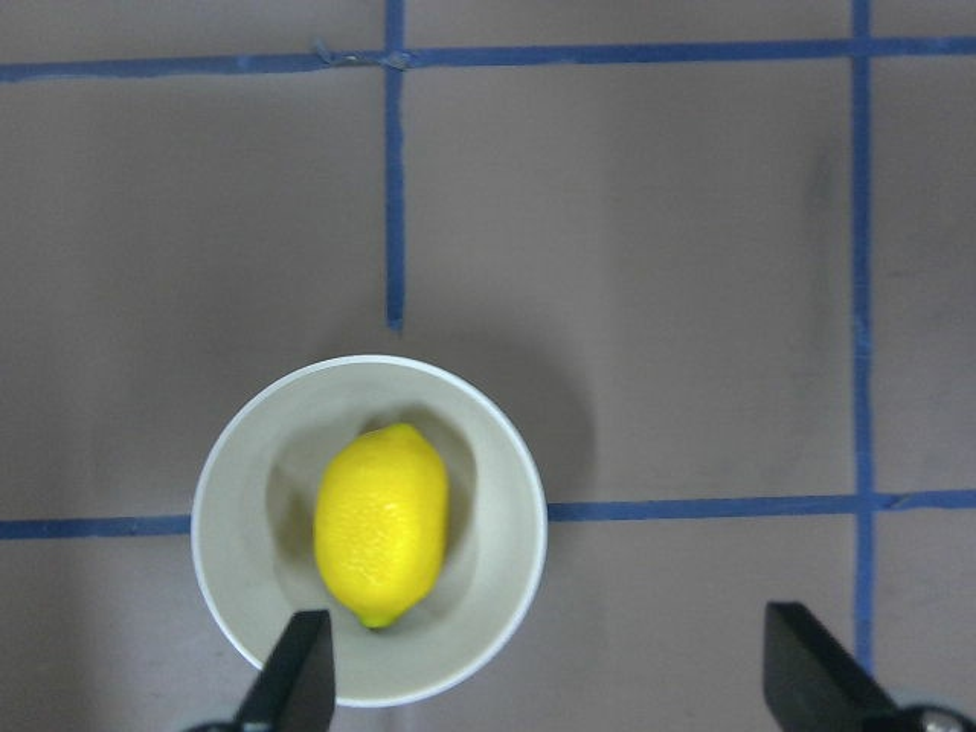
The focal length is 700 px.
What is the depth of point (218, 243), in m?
0.368
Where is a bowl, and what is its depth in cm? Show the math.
Position in the image: (255, 568)
Edges: (210, 456), (531, 599)
Span in pixels = sqrt((531 - 210)**2 + (599 - 456)**2) = 351 px
True span ~ 15.0 cm
Depth = focal length * true span / span in pixels = 700 * 15.0 / 351 = 29.9 cm
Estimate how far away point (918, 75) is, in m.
0.368
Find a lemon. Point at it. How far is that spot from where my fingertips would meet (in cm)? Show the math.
Where the fingertips would meet: pixel (544, 626), depth ~ 16.0 cm
Lemon: pixel (382, 510), depth ~ 31.2 cm
Ahead = object depth - fingertip depth = 31.2 - 16.0 = 15.2 cm
Right of the fingertips ~ -6.2 cm
Down from the fingertips ~ 0.6 cm
Total distance = sqrt(ahead**2 + right**2 + down**2) = sqrt(15.2**2 + (-6.2)**2 + 0.6**2) = 16.4 cm
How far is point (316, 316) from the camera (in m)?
0.369
